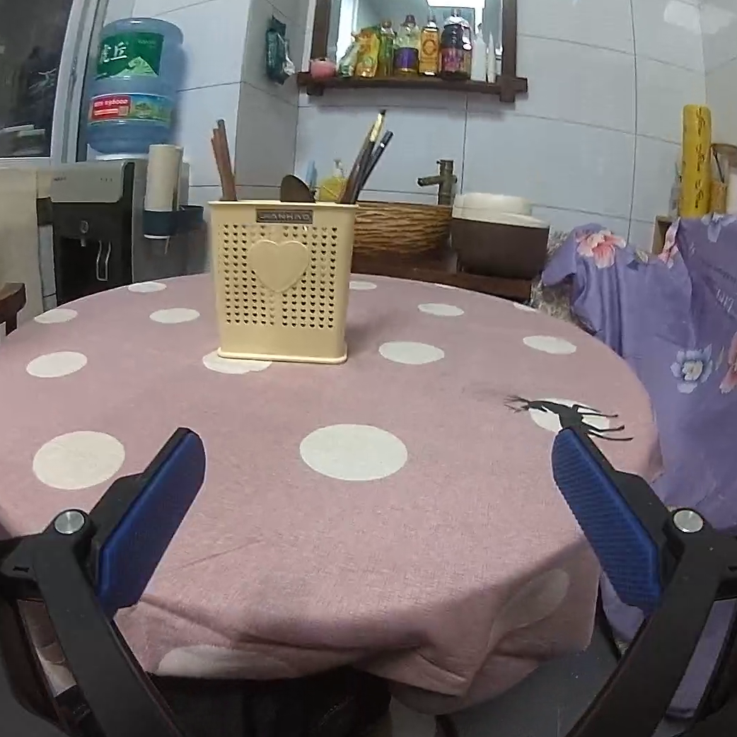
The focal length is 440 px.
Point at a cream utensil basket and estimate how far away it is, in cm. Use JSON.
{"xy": [280, 259], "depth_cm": 39.7}
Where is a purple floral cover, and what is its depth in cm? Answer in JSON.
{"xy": [736, 300], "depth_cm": 71.1}
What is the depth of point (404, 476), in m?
0.256
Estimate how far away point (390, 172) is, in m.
1.424
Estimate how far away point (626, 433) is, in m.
0.305
